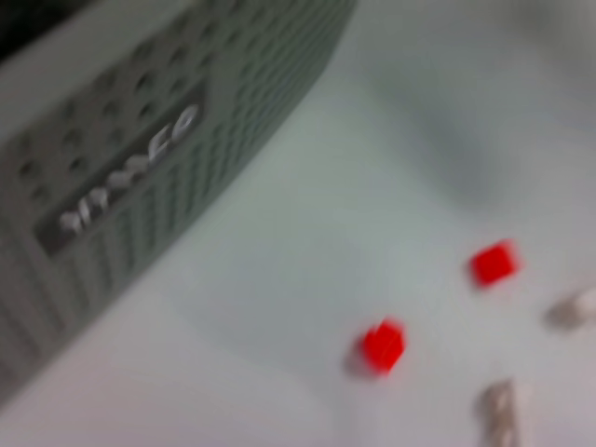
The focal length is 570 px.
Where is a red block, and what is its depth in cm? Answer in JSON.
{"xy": [494, 264], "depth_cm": 27.4}
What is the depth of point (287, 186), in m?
0.274
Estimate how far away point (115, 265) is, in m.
0.191
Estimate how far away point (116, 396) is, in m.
0.223
